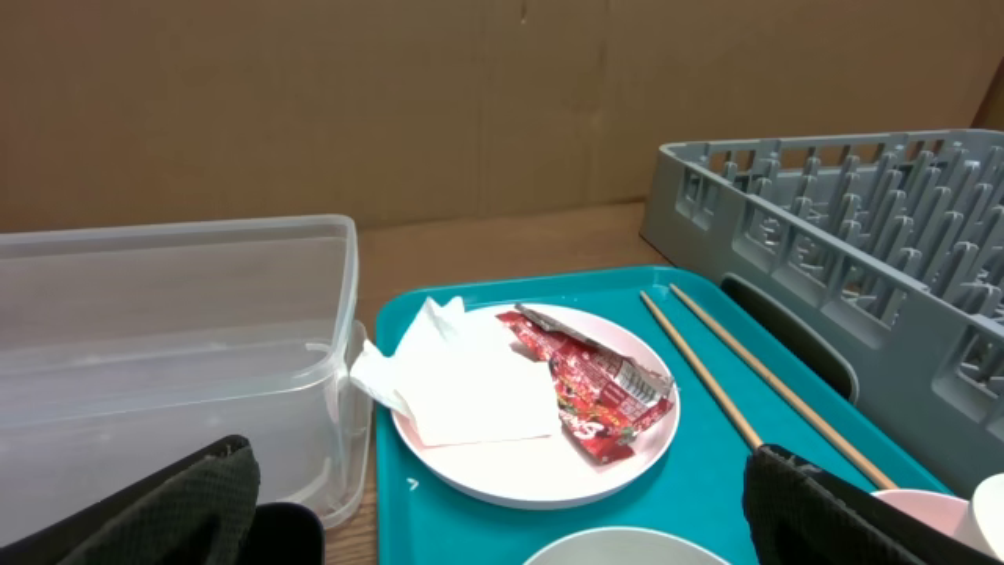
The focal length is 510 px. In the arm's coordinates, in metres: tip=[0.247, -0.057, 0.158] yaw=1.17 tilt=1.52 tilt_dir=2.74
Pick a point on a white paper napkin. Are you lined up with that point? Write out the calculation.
White paper napkin: at (472, 393)
Where the gripper would land if lowered straight down: below the image
Gap right in the image ≈ -0.016 m
Gap up in the image ≈ 0.182 m
Image right, in the arm's axes = (cos(yaw), sin(yaw)) = (cos(1.17), sin(1.17)) = (0.390, 0.921)
Image up, in the arm's axes = (-sin(yaw), cos(yaw)) = (-0.921, 0.390)
Move = gap right · image right + gap up · image up = -0.016 · (0.390, 0.921) + 0.182 · (-0.921, 0.390) = (-0.174, 0.056) m
Goal = tip + move = (0.247, -0.057) + (-0.174, 0.056) = (0.073, -0.001) m
Length of the move = √((-0.174)² + 0.056²) = 0.183 m
Lined up (within 0.02 m)? 0.183 ≥ 0.02, so no
